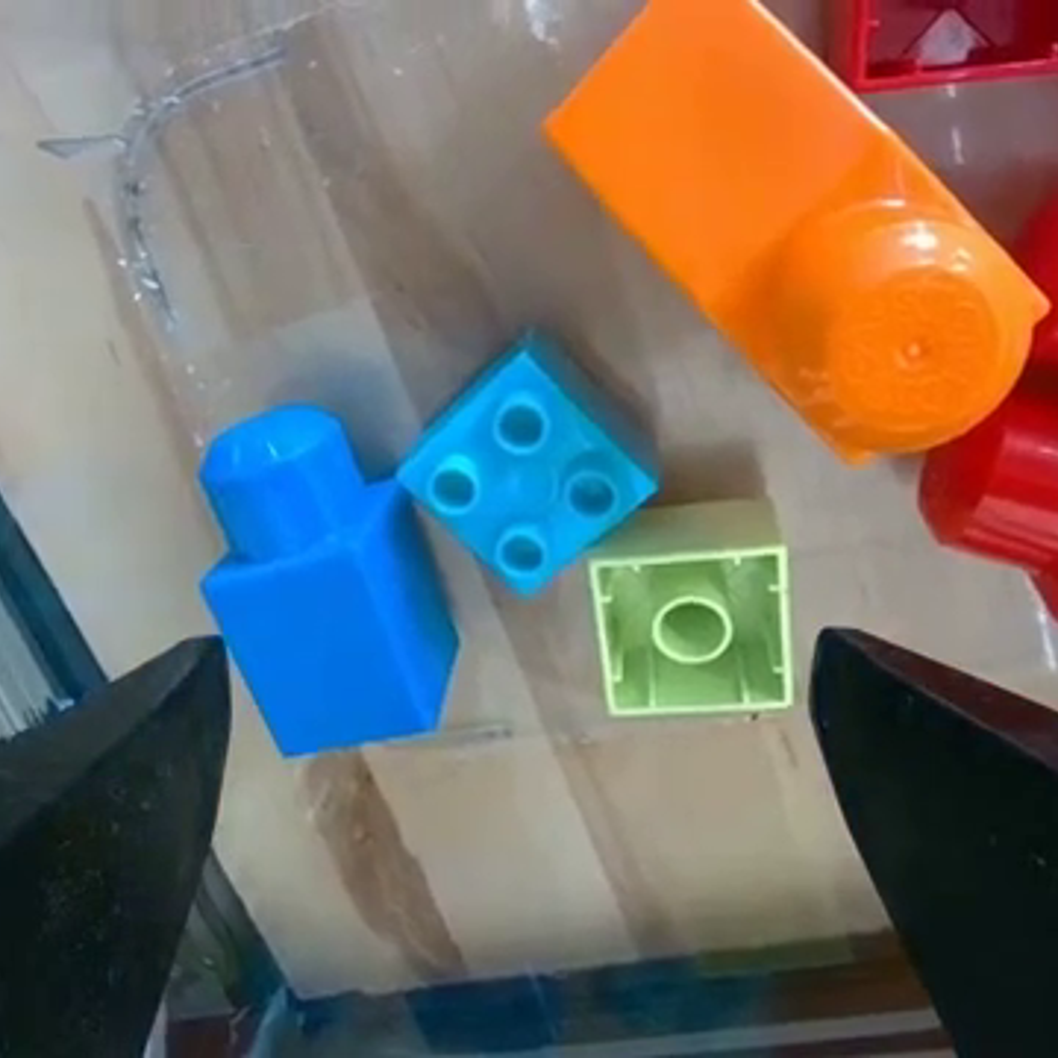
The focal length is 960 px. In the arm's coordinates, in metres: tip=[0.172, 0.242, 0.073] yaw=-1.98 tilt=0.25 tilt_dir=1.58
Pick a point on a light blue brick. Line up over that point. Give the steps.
Light blue brick: at (524, 465)
Going straight down, the gripper lands at: (596, 494)
Gap right in the image ≈ -0.012 m
Gap up in the image ≈ 0.002 m
Image right, in the arm's axes = (cos(yaw), sin(yaw)) = (cos(-1.98), sin(-1.98)) = (-0.398, -0.917)
Image up, in the arm's axes = (-sin(yaw), cos(yaw)) = (0.917, -0.398)
Move = gap right * image right + gap up * image up = -0.012 * (-0.398, -0.917) + 0.002 * (0.917, -0.398) = (0.007, 0.010) m
Goal = tip + move = (0.172, 0.242) + (0.007, 0.010) = (0.179, 0.252) m
Distance to move = sqrt(0.007^2 + 0.010^2) = 0.012 m
Lined up to begin with (within 0.02 m)? 0.012 < 0.02, so yes
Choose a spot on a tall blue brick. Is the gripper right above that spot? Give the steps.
Tall blue brick: at (318, 606)
Going straight down, the gripper lands at: (596, 494)
Gap right in the image ≈ -0.045 m
Gap up in the image ≈ -0.022 m
Image right, in the arm's axes = (cos(yaw), sin(yaw)) = (cos(-1.98), sin(-1.98)) = (-0.398, -0.917)
Image up, in the arm's axes = (-sin(yaw), cos(yaw)) = (0.917, -0.398)
Move = gap right * image right + gap up * image up = -0.045 * (-0.398, -0.917) + (-0.022) * (0.917, -0.398) = (-0.002, 0.050) m
Goal = tip + move = (0.172, 0.242) + (-0.002, 0.050) = (0.170, 0.292) m
Distance to move = sqrt((-0.002)^2 + 0.050^2) = 0.050 m
Lined up (within 0.02 m)? 0.050 >= 0.02, so no
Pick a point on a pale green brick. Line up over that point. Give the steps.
Pale green brick: at (689, 630)
Going straight down, the gripper lands at: (596, 494)
Gap right in the image ≈ 0.018 m
Gap up in the image ≈ -0.026 m
Image right, in the arm's axes = (cos(yaw), sin(yaw)) = (cos(-1.98), sin(-1.98)) = (-0.398, -0.917)
Image up, in the arm's axes = (-sin(yaw), cos(yaw)) = (0.917, -0.398)
Move = gap right * image right + gap up * image up = 0.018 * (-0.398, -0.917) + (-0.026) * (0.917, -0.398) = (-0.031, -0.006) m
Goal = tip + move = (0.172, 0.242) + (-0.031, -0.006) = (0.141, 0.236) m
Distance to move = sqrt((-0.031)^2 + (-0.006)^2) = 0.032 m
Lined up to begin with (within 0.02 m)? 0.032 >= 0.02, so no
